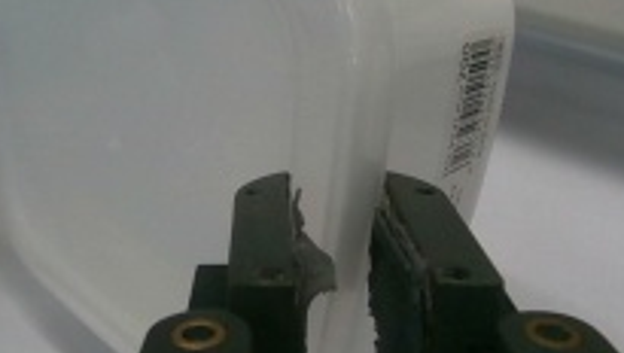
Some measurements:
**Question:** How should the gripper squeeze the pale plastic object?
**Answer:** Gently, to avoid bending it

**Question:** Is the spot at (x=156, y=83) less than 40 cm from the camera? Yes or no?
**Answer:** Yes

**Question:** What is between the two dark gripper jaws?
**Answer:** The edge of the pale plastic object

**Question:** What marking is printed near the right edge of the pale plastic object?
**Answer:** It has a black barcode printed on a white background.

